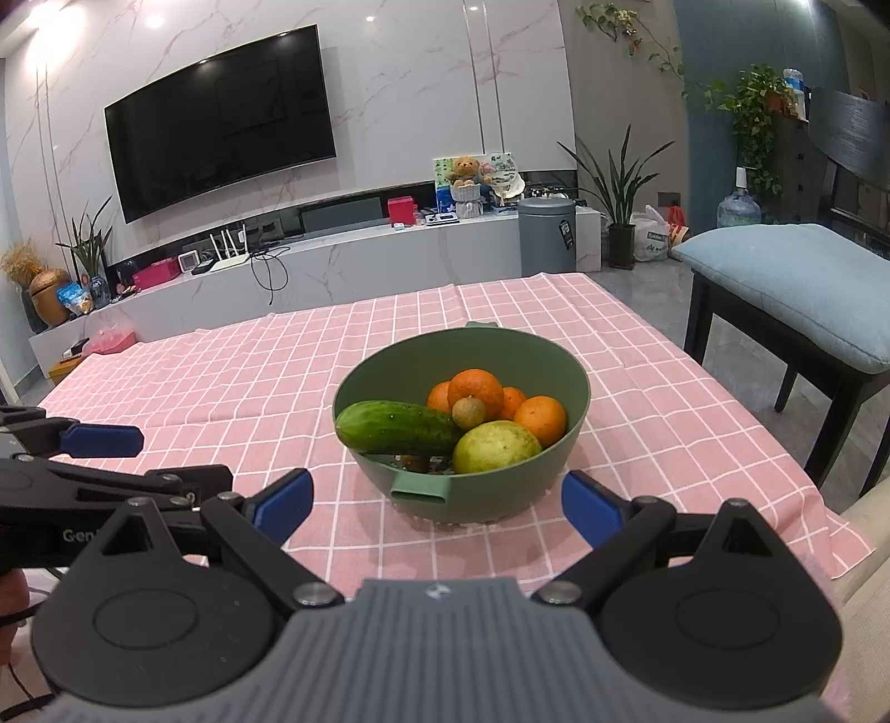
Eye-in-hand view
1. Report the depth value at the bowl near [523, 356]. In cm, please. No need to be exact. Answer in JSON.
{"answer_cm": 37}
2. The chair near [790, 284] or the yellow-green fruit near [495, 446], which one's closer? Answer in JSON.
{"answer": "yellow-green fruit"}
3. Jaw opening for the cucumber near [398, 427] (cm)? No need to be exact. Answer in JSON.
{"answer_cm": 3}
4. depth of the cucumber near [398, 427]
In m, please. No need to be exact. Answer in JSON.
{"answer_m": 0.26}
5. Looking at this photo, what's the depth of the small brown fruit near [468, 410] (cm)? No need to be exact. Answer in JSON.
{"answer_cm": 31}
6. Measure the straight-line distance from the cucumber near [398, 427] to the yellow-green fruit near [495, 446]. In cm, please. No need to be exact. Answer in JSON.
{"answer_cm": 7}
